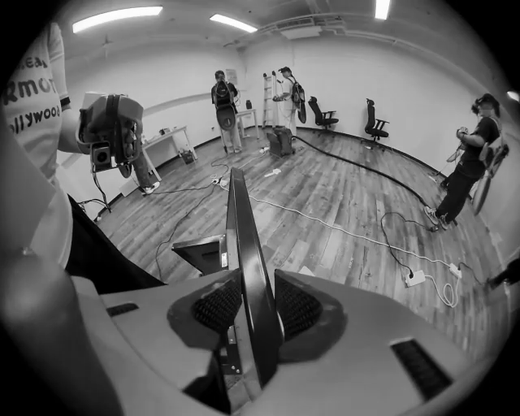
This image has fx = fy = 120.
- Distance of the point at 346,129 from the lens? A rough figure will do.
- About 2.7 meters
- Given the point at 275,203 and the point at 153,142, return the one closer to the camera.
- The point at 275,203
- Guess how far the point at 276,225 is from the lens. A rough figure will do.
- About 1.0 meters
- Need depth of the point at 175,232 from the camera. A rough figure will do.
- About 1.1 meters
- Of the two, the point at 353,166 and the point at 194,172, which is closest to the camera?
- The point at 353,166
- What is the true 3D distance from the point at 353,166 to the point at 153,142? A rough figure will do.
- About 3.4 meters
